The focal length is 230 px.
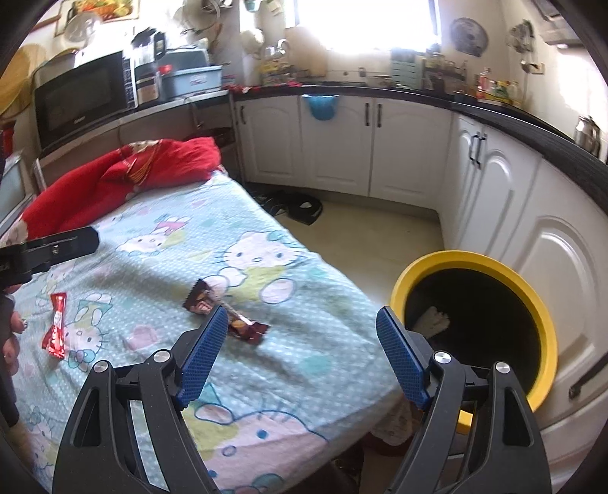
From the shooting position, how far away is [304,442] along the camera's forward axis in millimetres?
113

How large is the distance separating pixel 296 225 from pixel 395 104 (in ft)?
2.816

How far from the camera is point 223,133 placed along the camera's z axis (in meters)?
1.245

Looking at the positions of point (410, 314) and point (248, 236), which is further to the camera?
point (410, 314)

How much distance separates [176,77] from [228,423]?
4.436 ft

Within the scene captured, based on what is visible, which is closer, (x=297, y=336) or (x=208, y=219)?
(x=297, y=336)

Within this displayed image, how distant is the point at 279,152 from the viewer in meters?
1.361

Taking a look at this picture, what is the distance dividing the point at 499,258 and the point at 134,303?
682 mm

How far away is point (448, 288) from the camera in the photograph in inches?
12.69

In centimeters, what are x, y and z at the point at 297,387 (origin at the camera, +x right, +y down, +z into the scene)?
(-0.3, 9.6, 14.3)

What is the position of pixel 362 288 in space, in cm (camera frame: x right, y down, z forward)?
(25.1, 16.3, 93.8)

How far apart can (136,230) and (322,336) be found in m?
0.320

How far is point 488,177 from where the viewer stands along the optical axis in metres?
0.511

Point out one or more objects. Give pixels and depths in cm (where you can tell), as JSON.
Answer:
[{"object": "red wrapper", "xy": [57, 327]}, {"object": "yellow-rimmed black bin", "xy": [455, 257], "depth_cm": 30.4}, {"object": "red blanket", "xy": [125, 170], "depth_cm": 37.4}, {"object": "cartoon-cat bedsheet", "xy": [304, 364], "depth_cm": 15.6}, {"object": "brown snack wrapper", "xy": [227, 314]}]

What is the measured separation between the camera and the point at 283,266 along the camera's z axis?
23.4cm

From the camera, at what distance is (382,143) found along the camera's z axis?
1093 millimetres

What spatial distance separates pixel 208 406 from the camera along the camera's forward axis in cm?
12.9

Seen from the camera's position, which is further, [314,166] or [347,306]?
[314,166]
